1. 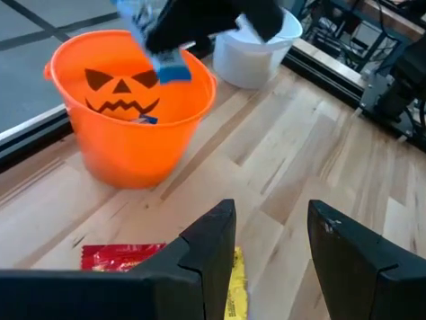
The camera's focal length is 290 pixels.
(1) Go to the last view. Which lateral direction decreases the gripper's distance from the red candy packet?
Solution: left
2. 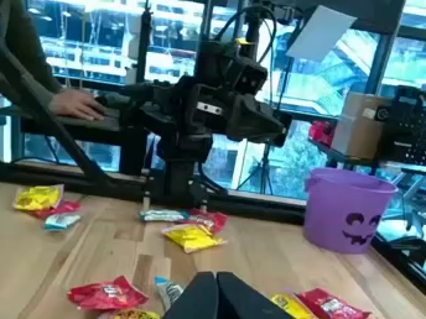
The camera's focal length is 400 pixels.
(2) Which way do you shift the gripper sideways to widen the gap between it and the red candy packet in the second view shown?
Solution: right
